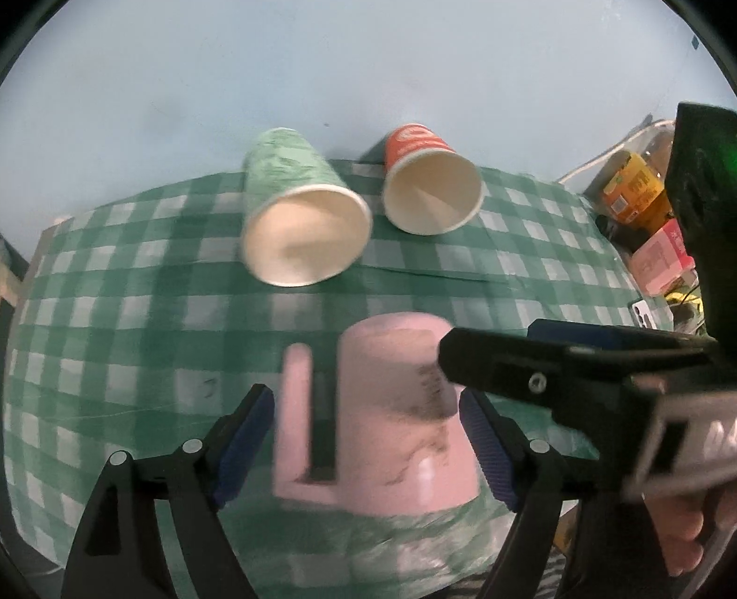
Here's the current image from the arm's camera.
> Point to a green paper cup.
(297,215)
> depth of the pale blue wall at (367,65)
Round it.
Around 8 in
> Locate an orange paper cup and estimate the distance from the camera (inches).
(428,182), 10 in
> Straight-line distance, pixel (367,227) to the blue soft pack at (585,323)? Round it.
I can't find the blue soft pack in this picture.
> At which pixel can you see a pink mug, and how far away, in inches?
(395,416), 4 in
